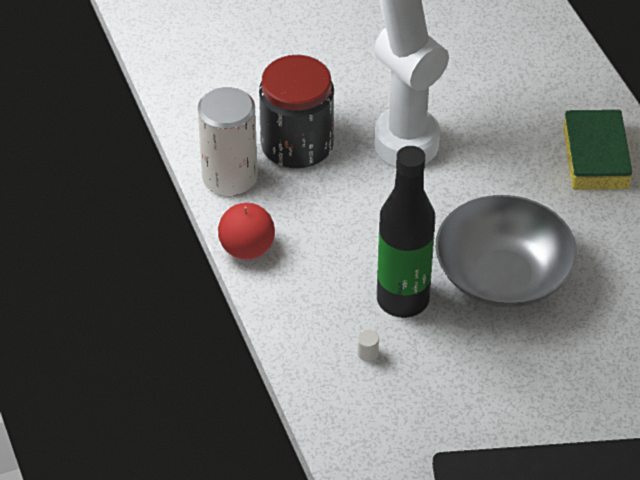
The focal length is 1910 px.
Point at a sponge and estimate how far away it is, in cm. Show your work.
Location: (597, 149)
Opposite edges: (567, 153), (627, 145)
Apparent span = √((627 - 567)² + (153 - 145)²) = 61 px
Real span ≈ 7.2 cm
Depth = focal length · real span / apparent span = 1910 · 7.2 / 61 = 225.4 cm
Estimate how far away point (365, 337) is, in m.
2.066
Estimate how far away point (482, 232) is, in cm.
218.3
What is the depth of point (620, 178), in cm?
222.9
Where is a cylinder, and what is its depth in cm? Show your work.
Location: (368, 345)
Opposite edges: (368, 330), (368, 360)
Apparent span = 360 - 330 = 30 px
Real span ≈ 3.3 cm
Depth = focal length · real span / apparent span = 1910 · 3.3 / 30 = 210.1 cm
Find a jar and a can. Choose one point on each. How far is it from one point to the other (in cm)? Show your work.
Jar: at (296, 111), depth ≈ 219.2 cm
Can: at (228, 141), depth ≈ 216.2 cm
Offset across the image ≈ 8.5 cm
Depth offset = 219.2 - 216.2 = 3.0 cm
Distance = √(offset across the image² + depth offset²) = √(8.5² + 3.0²) = 9.0 cm
